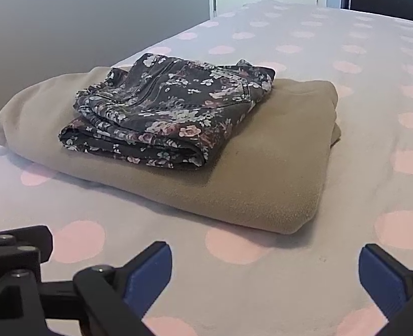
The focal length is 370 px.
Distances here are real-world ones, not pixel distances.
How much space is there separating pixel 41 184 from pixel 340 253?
40.6 centimetres

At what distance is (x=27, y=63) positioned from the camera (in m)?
1.502

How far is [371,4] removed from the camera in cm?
212.1

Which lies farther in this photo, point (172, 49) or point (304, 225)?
point (172, 49)

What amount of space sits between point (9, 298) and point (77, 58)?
6.121 ft

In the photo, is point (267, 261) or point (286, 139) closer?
point (267, 261)

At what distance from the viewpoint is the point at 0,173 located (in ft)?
1.755

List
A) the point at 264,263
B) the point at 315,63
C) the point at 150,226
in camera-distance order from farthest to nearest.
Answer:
the point at 315,63 > the point at 150,226 > the point at 264,263

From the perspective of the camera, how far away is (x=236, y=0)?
250.6 centimetres

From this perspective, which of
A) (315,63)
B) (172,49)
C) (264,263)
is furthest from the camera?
(172,49)

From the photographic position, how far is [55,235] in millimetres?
416

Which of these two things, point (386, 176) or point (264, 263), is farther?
point (386, 176)

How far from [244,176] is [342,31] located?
0.908 metres

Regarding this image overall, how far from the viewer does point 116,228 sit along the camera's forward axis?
419 mm

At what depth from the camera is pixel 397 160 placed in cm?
48.9

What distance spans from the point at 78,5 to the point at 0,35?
44.6 centimetres

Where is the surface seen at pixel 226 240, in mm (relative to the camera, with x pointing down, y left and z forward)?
(77, -20, 391)

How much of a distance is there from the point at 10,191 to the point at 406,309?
1.771 ft

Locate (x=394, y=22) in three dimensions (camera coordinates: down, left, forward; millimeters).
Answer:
(-557, -693, 1206)

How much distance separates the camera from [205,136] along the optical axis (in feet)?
1.254

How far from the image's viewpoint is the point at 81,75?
62.5cm

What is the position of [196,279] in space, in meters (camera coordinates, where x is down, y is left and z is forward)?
(0.108, 0.012, 0.354)

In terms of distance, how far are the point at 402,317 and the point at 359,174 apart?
439mm
